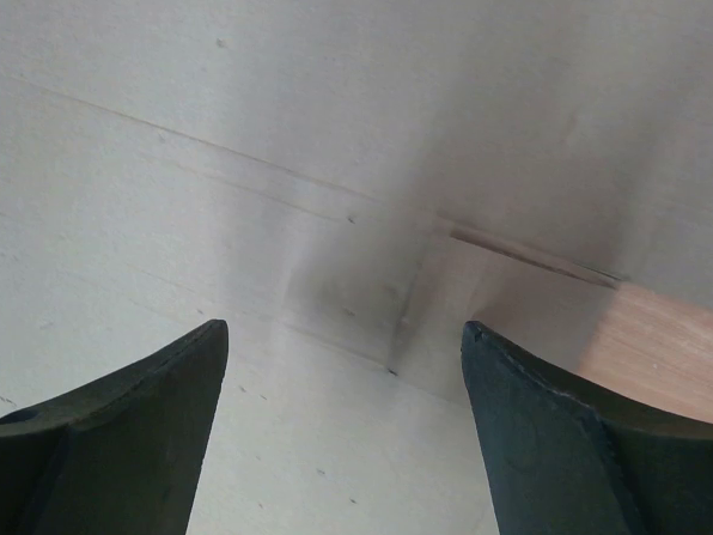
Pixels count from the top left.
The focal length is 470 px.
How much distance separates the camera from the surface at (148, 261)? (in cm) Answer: 19.1 cm
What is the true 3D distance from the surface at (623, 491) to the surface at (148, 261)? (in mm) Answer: 180 mm
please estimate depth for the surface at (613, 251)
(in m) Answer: 0.139 m
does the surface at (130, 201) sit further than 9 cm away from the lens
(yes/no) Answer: yes
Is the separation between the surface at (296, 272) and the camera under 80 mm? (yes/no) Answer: no
